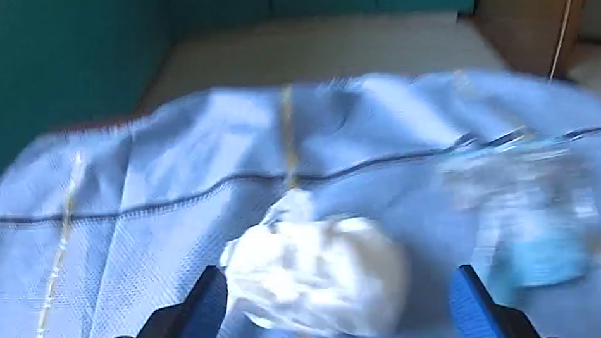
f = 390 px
If you measured the white plastic bag at pixel (x=297, y=273) with a tape, what would you get along its longest side, in cm? Tell me briefly.
Answer: 7.1 centimeters, roughly.
